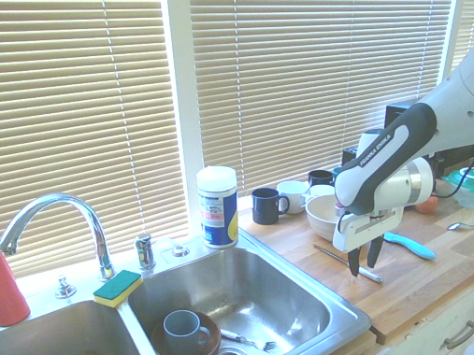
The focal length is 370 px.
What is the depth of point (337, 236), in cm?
79.2
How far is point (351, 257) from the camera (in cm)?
84.0
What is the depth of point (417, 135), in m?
0.514
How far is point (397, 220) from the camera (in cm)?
86.8
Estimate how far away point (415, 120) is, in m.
0.514
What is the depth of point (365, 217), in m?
0.791
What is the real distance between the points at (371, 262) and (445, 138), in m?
0.474
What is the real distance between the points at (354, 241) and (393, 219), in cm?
13.0
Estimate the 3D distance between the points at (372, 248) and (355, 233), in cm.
13.0
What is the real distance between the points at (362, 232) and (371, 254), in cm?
12.8
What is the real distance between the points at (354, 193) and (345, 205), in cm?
3.6
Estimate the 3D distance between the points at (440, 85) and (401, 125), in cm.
7.0
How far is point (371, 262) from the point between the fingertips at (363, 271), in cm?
3.3
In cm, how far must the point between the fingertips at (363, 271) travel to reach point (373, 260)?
3.8
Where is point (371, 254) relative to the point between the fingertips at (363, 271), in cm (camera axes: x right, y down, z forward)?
2.2, -4.0, 0.4
